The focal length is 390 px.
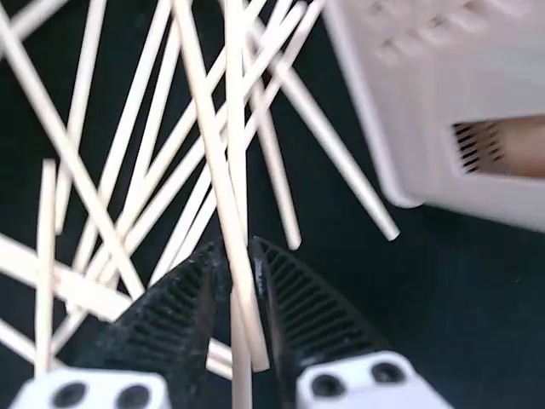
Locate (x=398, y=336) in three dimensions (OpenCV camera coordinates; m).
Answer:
(0.075, 0.079, 0.222)

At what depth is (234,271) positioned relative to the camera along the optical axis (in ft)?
0.41

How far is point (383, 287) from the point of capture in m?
0.21

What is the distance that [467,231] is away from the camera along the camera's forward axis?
226 mm

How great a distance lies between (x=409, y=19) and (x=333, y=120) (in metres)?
0.06

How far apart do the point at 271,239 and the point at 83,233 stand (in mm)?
86

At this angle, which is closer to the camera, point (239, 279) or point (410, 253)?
point (239, 279)

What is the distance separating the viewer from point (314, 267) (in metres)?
0.20

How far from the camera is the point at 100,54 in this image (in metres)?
0.16

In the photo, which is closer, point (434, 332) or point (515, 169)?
point (515, 169)

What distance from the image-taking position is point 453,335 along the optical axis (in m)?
0.23

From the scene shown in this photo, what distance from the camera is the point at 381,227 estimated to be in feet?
0.69

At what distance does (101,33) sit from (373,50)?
117 mm

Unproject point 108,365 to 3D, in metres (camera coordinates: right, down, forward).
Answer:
(-0.033, 0.034, 0.080)

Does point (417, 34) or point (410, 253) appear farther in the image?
point (410, 253)

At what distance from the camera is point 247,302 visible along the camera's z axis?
0.13m

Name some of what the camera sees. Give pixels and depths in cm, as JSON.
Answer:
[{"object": "cup", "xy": [511, 145], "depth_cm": 13.4}, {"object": "basket", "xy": [409, 95], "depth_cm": 16.3}]

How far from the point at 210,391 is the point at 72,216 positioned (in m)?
0.11
